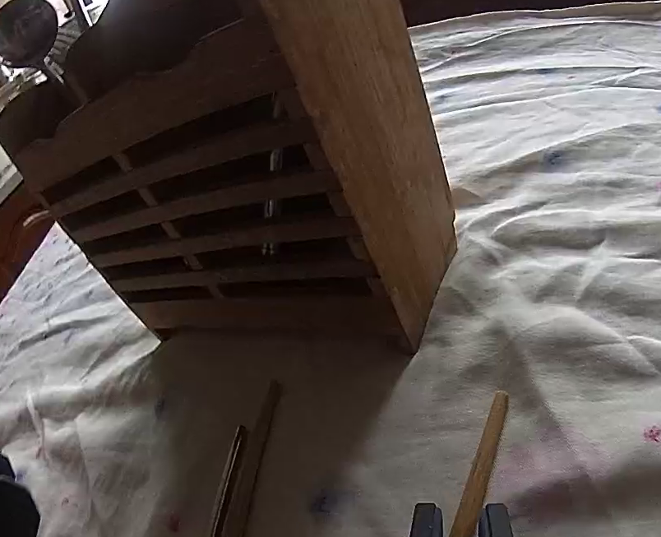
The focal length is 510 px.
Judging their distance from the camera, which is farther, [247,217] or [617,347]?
[247,217]

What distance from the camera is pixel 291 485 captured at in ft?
0.48

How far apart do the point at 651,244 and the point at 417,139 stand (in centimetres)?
9.1

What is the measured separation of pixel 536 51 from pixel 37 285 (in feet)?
1.49

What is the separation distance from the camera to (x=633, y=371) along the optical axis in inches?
4.86

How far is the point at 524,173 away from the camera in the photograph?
0.22 m

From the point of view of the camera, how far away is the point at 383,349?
172mm

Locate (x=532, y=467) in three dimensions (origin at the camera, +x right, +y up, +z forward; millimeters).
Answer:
(52, -51, 117)

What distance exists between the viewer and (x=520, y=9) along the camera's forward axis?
974mm

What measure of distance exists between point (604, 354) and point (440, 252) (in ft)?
0.24

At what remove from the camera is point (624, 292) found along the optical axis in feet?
0.48

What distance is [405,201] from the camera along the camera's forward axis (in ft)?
0.52

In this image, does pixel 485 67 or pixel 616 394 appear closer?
pixel 616 394

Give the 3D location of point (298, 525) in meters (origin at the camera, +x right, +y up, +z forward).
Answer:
(-0.012, -0.073, 0.134)

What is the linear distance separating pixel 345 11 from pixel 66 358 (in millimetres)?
251

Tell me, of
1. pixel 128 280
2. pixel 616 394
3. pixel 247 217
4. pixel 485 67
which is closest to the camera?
pixel 616 394

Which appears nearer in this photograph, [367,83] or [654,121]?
[367,83]

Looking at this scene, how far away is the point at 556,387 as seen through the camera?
131mm

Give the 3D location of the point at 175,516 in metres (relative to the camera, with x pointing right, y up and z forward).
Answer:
(-0.058, -0.081, 0.155)

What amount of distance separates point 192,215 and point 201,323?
0.06 m

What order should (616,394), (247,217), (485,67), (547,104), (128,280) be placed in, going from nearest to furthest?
(616,394) → (247,217) → (128,280) → (547,104) → (485,67)

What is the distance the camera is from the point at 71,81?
0.451 feet

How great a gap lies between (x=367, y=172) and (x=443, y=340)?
63mm
